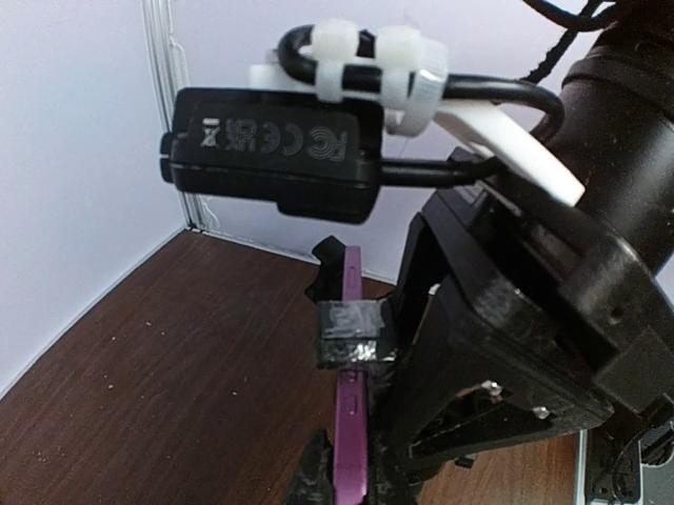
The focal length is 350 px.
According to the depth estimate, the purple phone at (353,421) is 0.08 m from the camera.
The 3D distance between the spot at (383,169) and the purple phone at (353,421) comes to 0.06 m.
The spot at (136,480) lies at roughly 0.28 m from the camera.
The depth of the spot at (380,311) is 0.11 m.
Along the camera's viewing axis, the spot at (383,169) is 0.08 m out.
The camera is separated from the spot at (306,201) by 0.07 m.
